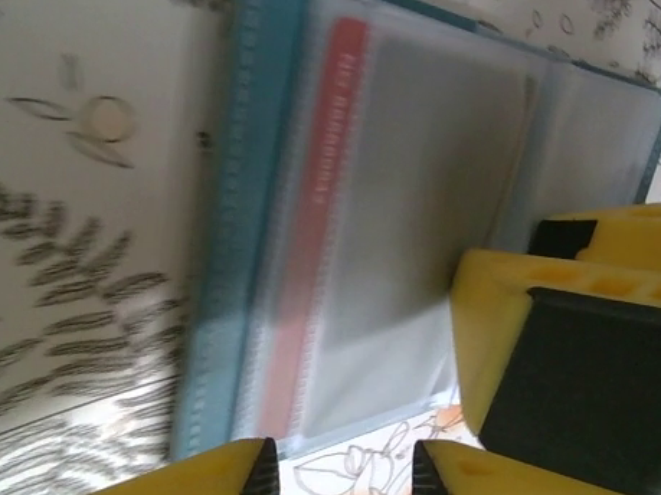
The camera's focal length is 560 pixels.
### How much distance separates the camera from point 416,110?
118 mm

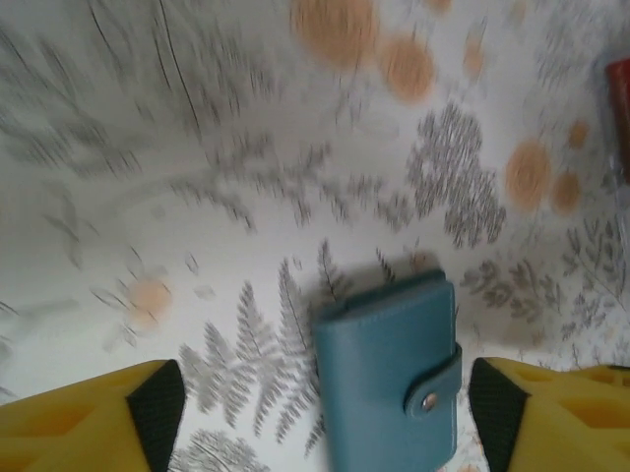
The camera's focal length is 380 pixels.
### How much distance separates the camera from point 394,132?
175 mm

